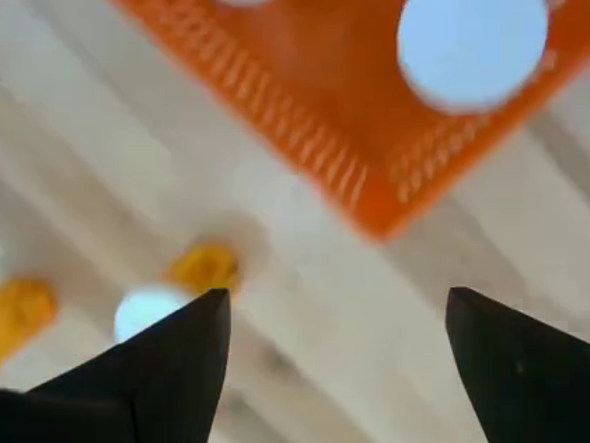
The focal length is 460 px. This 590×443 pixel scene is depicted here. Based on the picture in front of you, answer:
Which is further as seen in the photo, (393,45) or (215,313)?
(393,45)

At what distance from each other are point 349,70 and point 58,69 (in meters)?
0.152

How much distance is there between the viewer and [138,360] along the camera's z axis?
6.9cm

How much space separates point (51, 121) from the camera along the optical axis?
24.9 centimetres

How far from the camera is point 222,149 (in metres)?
0.238

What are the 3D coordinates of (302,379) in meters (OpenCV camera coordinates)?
(0.004, 0.097, 0.276)

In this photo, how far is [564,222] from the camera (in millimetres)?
219

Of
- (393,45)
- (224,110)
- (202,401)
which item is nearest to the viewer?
(202,401)

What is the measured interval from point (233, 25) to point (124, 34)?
5.8cm

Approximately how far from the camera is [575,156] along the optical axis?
20.9 centimetres

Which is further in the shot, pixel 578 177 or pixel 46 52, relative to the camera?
pixel 46 52

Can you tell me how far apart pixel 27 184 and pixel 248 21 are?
0.160 meters

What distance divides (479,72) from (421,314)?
14.5 cm

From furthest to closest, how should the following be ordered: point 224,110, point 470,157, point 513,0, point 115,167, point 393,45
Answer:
1. point 115,167
2. point 224,110
3. point 393,45
4. point 470,157
5. point 513,0

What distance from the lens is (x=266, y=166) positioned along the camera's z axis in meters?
0.236

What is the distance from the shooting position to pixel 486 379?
8.5 centimetres

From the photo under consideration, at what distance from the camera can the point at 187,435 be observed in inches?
3.10

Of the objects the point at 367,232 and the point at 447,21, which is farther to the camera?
the point at 367,232

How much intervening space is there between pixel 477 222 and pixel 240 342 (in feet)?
0.501

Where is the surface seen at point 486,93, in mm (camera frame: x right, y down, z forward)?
(61, -41, 144)

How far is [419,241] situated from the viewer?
235 millimetres

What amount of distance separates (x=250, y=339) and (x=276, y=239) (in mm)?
69

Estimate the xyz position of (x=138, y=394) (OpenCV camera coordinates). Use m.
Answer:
(-0.021, 0.023, 0.061)
